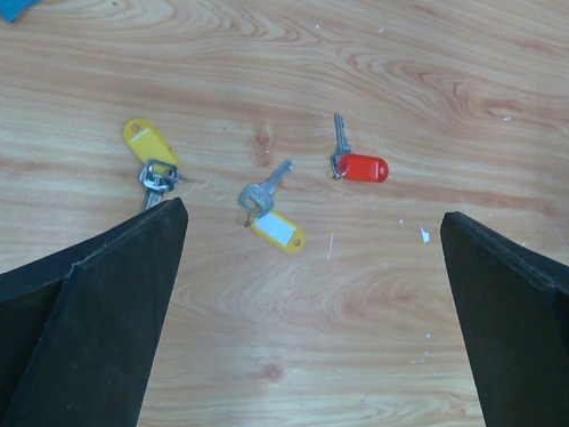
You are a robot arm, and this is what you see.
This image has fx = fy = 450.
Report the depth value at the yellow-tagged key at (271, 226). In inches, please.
13.5
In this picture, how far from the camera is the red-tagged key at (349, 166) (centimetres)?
37.4
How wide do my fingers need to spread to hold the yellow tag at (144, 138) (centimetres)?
2.2
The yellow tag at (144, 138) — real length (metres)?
0.037
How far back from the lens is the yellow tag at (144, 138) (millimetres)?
314
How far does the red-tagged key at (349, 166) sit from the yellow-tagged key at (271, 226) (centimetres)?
8.3
